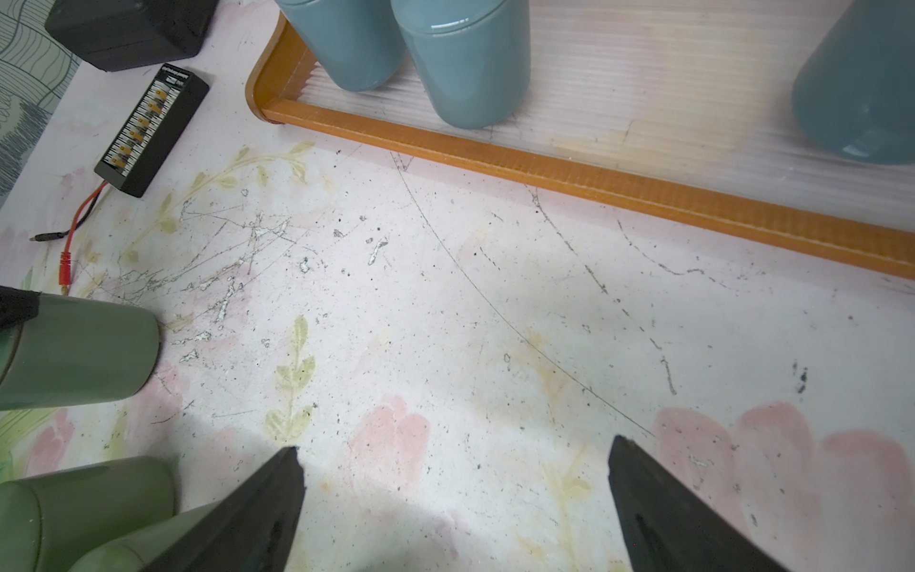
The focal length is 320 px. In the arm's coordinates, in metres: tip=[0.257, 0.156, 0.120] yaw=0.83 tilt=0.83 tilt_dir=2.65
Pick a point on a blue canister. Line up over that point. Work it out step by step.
Blue canister: at (468, 38)
Where the gripper would land: (501, 430)
Offset right in the picture ~ 0.004 m
Offset up in the picture ~ 0.181 m
Picture right, in the arm's axes = (cos(yaw), sin(yaw)) = (cos(0.83), sin(0.83)) = (0.675, 0.738)
Picture up, in the arm's axes = (-sin(yaw), cos(yaw)) = (-0.738, 0.675)
Move = offset right * picture right + offset up * picture up = 0.004 * (0.675, 0.738) + 0.181 * (-0.738, 0.675) = (-0.131, 0.125) m
Goal = tip + move = (0.257, 0.156) + (-0.131, 0.125) = (0.126, 0.281) m
Length of the move = sqrt((-0.131)**2 + 0.125**2) = 0.181 m
Lined up before the move (within 0.02 m)? 0.181 >= 0.02, so no
